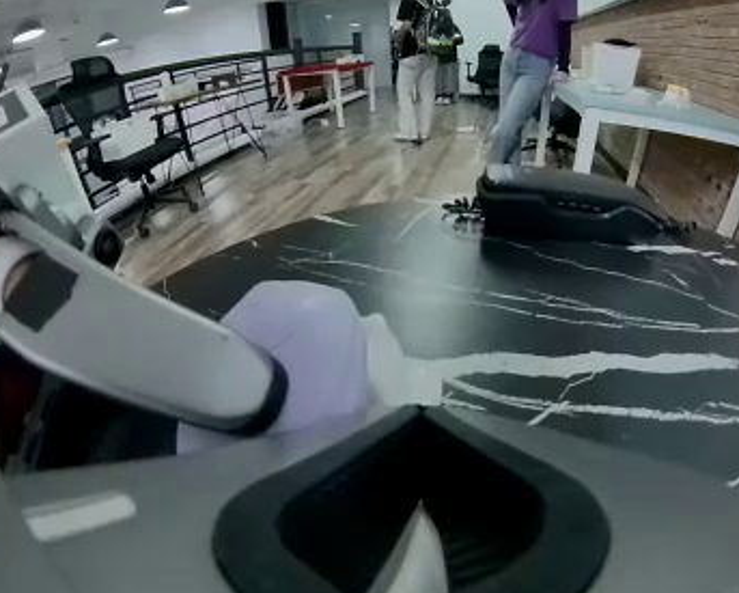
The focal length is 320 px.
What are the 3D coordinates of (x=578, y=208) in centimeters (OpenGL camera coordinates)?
(17.5, 7.2, -23.1)

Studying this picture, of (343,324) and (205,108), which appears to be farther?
(205,108)

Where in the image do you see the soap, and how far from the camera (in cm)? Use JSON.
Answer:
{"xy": [294, 352], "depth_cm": 9.4}

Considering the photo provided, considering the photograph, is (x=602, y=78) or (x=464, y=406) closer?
(x=464, y=406)

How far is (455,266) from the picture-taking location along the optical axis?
9.89 inches

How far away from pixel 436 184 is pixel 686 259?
1.94 metres

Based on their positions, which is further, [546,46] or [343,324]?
[546,46]

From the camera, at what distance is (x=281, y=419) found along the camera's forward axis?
8.6cm

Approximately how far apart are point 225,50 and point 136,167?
4432mm

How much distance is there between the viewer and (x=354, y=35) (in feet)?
13.99

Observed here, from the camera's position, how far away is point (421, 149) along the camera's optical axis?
257.8 centimetres

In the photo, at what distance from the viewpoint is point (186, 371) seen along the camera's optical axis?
0.07m

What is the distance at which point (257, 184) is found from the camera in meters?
2.33

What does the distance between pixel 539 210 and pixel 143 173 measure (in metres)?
2.32

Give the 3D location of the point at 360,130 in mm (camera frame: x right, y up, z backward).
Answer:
(-137, 1796, -3275)

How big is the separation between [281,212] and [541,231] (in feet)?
6.12

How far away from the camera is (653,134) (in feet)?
4.36

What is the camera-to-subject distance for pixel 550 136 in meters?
2.10
